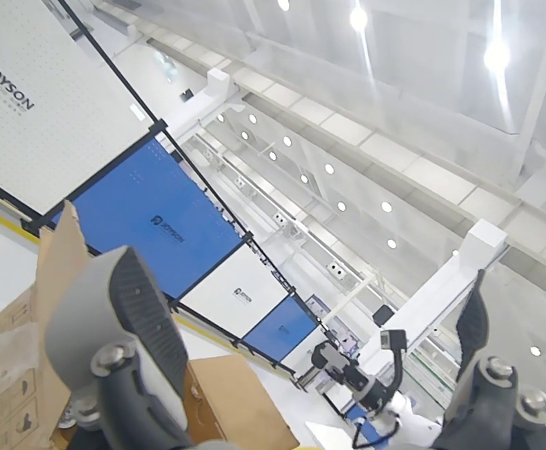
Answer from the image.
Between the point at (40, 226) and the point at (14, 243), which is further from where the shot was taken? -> The point at (40, 226).
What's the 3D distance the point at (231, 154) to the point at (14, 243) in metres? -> About 8.31 meters.
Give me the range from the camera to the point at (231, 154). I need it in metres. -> About 10.11 meters.
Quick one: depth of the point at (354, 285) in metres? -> About 8.63 meters.
